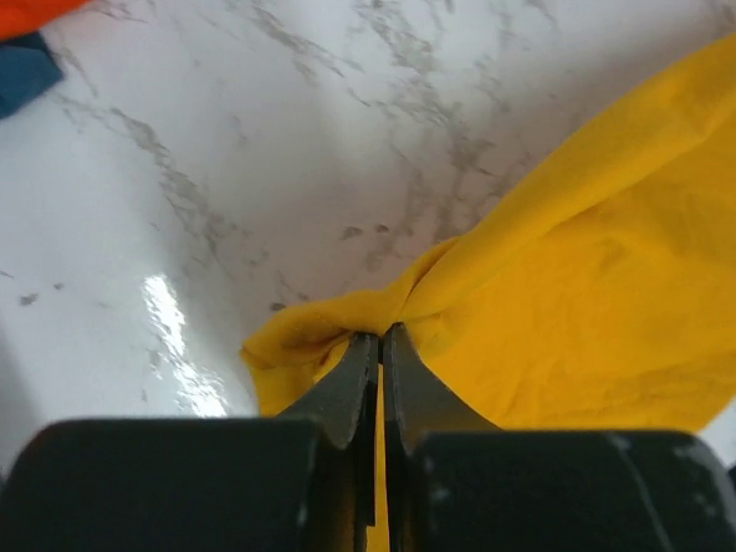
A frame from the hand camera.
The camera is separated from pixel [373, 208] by 30 centimeters.
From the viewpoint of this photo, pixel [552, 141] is 34 centimeters away.
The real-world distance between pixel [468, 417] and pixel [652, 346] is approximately 29 centimeters.
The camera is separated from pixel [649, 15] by 35 centimeters.
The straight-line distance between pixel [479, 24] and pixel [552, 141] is 9 centimeters.
